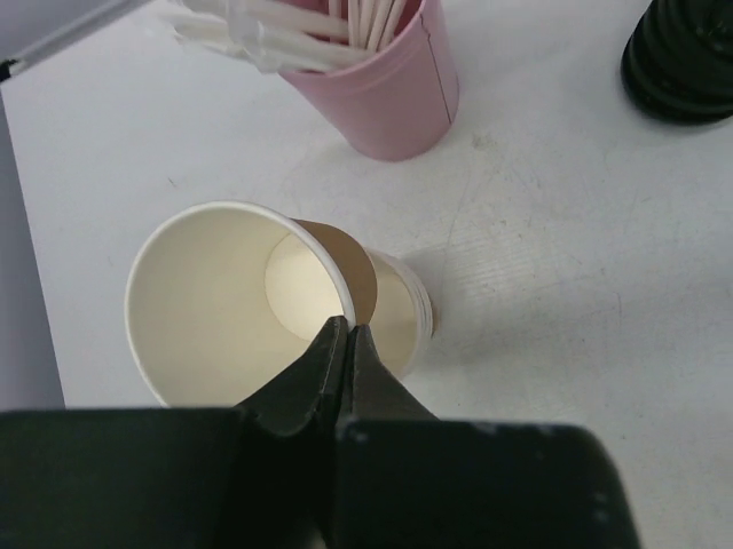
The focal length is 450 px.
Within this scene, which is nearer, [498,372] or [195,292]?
[195,292]

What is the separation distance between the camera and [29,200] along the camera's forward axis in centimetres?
49.3

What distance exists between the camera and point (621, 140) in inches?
12.98

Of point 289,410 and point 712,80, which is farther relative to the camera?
point 712,80

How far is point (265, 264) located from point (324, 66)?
107mm

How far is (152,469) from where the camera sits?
31mm

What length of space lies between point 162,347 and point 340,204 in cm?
24.2

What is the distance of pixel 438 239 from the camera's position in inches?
14.43

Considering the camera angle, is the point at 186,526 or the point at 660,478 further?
the point at 660,478

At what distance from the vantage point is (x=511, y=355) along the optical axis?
348 millimetres

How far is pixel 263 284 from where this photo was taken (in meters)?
0.217

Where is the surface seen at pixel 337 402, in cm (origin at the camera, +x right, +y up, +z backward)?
(-0.5, -2.3, -8.3)

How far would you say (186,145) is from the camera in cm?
43.7

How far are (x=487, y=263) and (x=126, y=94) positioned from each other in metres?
0.399

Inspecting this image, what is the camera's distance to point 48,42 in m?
0.496

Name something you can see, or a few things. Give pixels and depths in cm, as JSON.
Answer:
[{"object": "brown paper cup", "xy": [230, 302], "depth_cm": 20.1}]

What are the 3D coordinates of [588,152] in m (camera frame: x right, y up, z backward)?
(0.169, 0.096, -0.336)

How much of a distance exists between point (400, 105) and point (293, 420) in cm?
24.6
